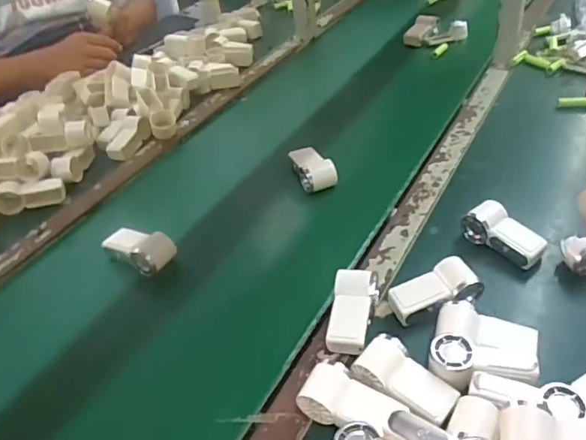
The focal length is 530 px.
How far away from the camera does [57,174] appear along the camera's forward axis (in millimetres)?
806

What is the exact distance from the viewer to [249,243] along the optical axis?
688 millimetres

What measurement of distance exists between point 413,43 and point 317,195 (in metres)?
0.483

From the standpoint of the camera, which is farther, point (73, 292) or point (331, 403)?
point (73, 292)

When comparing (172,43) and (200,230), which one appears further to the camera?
(172,43)

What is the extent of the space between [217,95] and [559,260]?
63.2cm

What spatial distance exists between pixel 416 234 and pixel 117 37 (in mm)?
781

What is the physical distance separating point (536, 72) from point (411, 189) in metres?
0.375

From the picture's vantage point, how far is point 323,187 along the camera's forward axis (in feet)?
2.384

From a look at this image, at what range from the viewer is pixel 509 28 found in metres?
0.885

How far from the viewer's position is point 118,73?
0.921 m

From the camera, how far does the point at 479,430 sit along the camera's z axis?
16.70 inches

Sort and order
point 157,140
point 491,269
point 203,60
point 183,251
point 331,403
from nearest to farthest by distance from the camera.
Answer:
point 331,403 < point 491,269 < point 183,251 < point 157,140 < point 203,60

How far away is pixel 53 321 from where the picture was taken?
0.621 meters

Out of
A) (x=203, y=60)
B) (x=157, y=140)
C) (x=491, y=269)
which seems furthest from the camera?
(x=203, y=60)

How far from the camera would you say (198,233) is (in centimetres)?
70.6

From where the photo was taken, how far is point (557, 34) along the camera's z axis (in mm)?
940

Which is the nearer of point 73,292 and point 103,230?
point 73,292

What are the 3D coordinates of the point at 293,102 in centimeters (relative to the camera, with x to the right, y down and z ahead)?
(0.1, -21.9, 99.3)

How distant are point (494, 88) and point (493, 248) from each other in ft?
1.269

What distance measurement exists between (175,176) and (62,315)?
0.839 feet

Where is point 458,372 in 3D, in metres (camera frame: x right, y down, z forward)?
(0.148, 0.136, 0.466)

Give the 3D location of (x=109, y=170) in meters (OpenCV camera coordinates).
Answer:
(-0.283, -0.076, 0.840)
